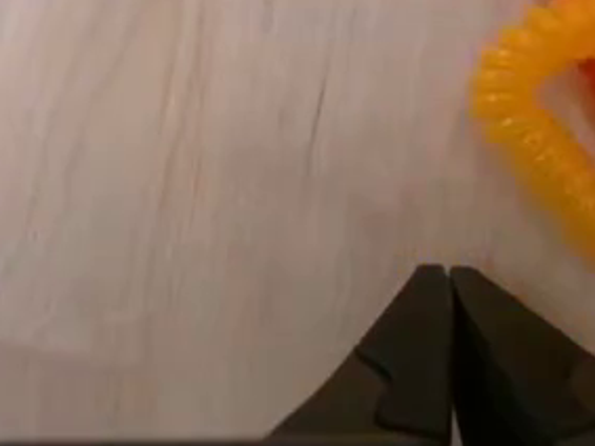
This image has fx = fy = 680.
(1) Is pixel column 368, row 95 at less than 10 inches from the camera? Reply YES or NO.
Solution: YES
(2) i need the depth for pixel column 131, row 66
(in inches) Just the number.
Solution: 4.7
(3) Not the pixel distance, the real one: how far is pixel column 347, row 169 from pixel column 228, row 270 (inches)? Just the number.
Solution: 1.0
